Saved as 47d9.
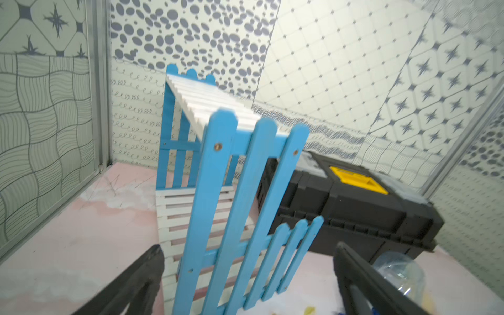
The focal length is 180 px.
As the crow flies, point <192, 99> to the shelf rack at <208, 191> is 11.8 cm.
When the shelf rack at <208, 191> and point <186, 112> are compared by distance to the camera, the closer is the shelf rack at <208, 191>.
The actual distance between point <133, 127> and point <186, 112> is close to 42.8 cm.
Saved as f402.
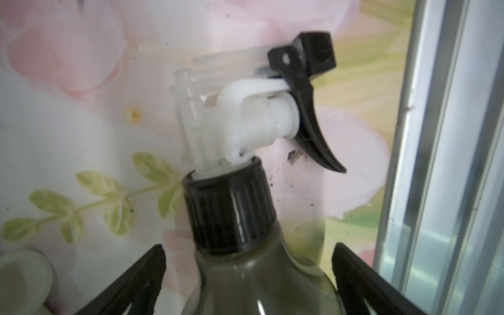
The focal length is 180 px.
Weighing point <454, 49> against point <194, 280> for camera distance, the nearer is point <454, 49>.
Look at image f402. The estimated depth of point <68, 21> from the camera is 8.2 cm.
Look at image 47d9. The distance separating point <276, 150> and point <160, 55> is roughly 44.9 cm.
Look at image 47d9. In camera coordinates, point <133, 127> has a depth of 52.0 cm.
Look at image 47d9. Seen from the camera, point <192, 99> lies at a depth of 21.2 cm.
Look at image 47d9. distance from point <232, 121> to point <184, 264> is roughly 13.3 cm
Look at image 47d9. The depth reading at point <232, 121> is 12.9 cm.
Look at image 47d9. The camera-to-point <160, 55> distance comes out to 45.6 cm.
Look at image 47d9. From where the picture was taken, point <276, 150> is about 17.0 cm away.
